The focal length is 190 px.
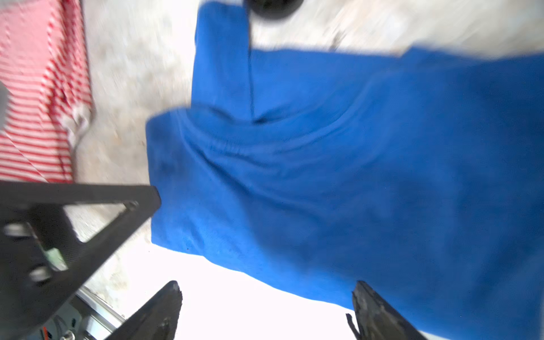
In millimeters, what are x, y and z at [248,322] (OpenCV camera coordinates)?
(-12, 126, 184)

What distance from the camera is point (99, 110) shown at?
0.24 meters

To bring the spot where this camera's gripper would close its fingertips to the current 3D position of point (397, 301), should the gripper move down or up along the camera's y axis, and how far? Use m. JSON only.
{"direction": "down", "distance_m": 0.033}

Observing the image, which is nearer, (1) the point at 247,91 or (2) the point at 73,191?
(2) the point at 73,191

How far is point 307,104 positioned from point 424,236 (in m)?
0.13

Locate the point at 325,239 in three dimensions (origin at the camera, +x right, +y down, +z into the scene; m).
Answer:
(0.052, 0.044, 0.156)

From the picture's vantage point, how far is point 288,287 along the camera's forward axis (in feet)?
0.54

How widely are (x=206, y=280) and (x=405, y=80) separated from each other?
0.778ft

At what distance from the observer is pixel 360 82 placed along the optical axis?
150 mm

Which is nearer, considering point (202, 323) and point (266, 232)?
point (266, 232)

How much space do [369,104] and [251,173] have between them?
0.351 feet

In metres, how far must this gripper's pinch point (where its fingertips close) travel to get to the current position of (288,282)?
0.08

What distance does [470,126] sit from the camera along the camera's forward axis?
0.13 meters

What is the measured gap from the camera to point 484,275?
126mm

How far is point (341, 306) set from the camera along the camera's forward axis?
155 millimetres

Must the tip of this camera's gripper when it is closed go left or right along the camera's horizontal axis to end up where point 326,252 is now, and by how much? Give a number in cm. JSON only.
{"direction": "right", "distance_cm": 5.3}

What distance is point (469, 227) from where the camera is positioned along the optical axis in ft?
0.42

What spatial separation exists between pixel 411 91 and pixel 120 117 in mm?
291

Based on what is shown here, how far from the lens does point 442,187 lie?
13.2 cm

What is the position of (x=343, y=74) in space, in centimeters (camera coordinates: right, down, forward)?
(6.6, -8.1, 15.4)

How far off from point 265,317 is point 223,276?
0.05 metres

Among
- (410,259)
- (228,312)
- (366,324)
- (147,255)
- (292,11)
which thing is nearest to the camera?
(366,324)

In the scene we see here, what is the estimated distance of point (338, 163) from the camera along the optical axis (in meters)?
0.15

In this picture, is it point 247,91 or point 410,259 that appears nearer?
point 410,259

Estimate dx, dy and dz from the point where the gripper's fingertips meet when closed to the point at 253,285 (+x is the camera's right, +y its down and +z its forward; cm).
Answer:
(-0.7, 4.2, 8.8)

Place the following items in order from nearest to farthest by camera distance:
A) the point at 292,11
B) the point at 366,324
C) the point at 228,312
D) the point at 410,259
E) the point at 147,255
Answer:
the point at 366,324 → the point at 410,259 → the point at 292,11 → the point at 228,312 → the point at 147,255

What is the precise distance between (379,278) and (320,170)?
0.290 feet
